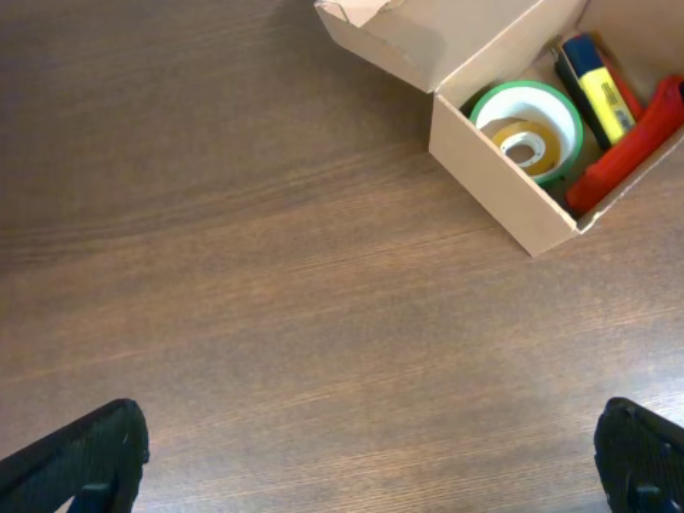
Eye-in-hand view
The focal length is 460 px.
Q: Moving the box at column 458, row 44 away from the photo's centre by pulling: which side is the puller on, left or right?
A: Right.
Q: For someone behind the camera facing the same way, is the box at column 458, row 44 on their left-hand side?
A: No.
